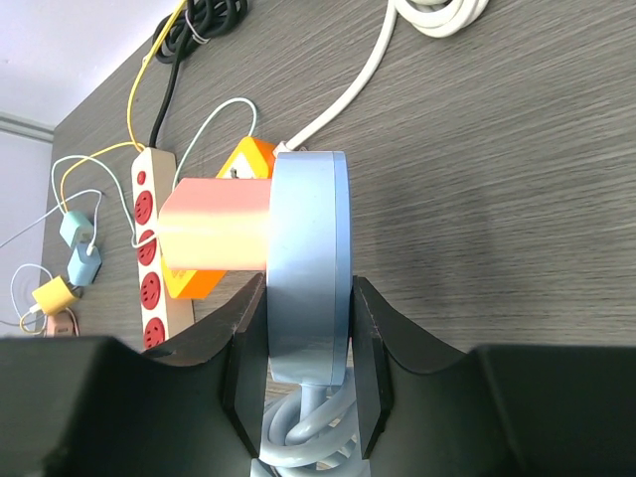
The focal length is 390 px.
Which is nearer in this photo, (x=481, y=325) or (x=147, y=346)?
(x=481, y=325)

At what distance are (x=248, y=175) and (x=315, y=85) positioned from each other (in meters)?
0.086

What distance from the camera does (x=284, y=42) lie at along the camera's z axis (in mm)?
329

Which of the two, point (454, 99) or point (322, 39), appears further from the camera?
point (322, 39)

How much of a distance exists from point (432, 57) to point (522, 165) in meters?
0.090

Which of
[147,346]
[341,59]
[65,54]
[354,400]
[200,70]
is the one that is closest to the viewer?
[354,400]

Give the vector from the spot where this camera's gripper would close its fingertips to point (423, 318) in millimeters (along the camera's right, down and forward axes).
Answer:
(62, 28, 72)

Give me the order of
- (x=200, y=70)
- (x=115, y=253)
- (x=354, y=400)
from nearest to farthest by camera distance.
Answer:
1. (x=354, y=400)
2. (x=200, y=70)
3. (x=115, y=253)

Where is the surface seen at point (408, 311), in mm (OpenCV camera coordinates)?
(52, 43, 228)

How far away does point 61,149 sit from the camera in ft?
2.374

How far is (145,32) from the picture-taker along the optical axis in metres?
0.516

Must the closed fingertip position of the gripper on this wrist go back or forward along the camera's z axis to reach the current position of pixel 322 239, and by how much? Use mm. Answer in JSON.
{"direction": "back", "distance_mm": 23}

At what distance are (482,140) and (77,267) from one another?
52.6 cm

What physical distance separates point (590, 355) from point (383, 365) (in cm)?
4.7

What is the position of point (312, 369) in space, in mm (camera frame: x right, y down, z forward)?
(-2, 46, 136)

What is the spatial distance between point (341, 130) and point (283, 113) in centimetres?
6.7

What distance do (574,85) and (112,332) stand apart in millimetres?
522

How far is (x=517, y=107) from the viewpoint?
0.200 meters

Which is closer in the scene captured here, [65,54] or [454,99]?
[454,99]

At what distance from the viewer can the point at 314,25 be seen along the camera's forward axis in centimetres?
30.7

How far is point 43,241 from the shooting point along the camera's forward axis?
0.770m

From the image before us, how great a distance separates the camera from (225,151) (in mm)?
369

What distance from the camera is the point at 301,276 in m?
0.125

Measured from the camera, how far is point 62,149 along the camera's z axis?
0.719 metres

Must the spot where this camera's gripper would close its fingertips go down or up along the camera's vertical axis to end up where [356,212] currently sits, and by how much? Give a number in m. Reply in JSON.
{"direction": "up", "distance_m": 0.035}

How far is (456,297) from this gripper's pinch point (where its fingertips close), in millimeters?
99

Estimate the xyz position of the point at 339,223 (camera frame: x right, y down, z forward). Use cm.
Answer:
(0.7, -0.5, 12.8)
